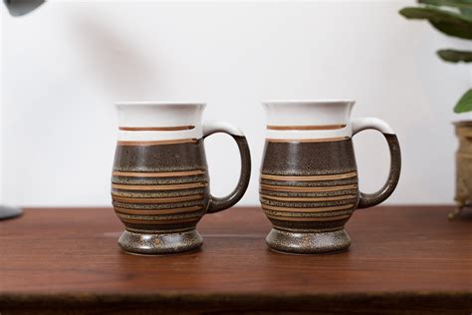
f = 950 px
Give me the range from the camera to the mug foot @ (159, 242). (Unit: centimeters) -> It's about 84.2 centimeters away.
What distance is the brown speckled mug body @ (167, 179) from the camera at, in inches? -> Approximately 32.8 inches.
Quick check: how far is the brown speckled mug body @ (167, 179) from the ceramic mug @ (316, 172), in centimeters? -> 13.1 centimeters or so.
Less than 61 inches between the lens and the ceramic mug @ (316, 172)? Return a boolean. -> True
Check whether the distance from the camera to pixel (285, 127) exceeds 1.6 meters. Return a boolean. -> False
